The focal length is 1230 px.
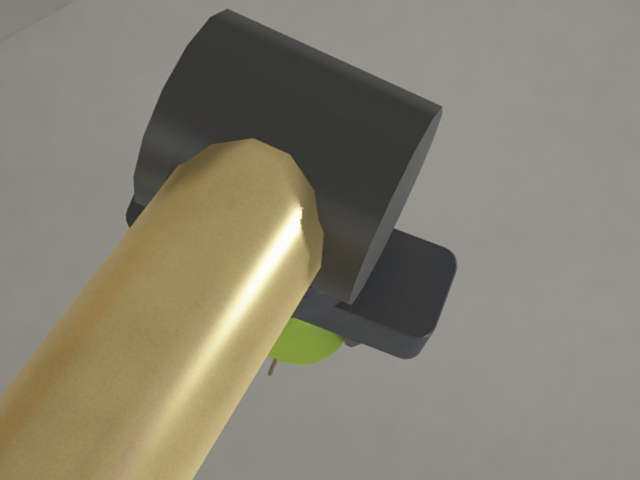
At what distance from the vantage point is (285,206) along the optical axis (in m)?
0.371

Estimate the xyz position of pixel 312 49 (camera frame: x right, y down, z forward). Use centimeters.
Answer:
(-0.2, -6.3, 40.8)

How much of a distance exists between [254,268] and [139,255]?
0.033 meters

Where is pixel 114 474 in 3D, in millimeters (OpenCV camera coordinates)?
(-51, 59, 308)

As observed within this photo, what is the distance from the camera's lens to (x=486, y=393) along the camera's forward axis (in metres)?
1.912

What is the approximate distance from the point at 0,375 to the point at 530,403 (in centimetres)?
82.2

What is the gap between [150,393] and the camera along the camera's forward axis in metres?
0.322

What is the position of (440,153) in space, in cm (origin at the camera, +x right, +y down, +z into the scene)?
(19.7, -14.2, 201.9)

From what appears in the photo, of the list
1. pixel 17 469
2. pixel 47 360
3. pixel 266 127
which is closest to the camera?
pixel 17 469

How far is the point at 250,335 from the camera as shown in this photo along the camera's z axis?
1.154 feet

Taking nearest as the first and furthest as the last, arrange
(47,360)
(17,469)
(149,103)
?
(17,469) → (47,360) → (149,103)

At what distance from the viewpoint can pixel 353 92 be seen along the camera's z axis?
1.281 ft

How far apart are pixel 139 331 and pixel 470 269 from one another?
65.37 inches

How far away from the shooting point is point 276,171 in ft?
1.229

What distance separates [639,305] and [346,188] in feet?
5.431

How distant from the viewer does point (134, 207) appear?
53.2 centimetres

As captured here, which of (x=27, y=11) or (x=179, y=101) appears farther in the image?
(x=27, y=11)

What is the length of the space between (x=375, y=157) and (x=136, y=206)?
0.181 m

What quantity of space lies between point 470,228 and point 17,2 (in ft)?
2.774

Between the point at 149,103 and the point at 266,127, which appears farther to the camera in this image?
the point at 149,103

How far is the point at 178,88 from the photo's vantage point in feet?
1.262

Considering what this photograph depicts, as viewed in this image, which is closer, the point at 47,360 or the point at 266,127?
the point at 47,360

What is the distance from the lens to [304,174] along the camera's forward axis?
1.247 ft
